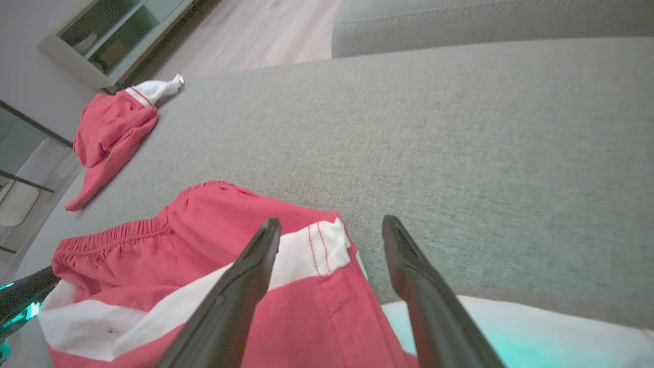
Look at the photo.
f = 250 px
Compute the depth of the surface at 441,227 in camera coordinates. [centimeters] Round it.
14 centimeters.
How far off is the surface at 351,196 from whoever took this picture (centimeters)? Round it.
17 centimeters.
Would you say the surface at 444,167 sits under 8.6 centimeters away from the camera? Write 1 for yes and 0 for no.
0
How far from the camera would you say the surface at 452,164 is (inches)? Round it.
6 inches.
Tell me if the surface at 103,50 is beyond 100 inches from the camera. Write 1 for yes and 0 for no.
0
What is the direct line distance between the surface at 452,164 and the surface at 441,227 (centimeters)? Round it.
4 centimeters.
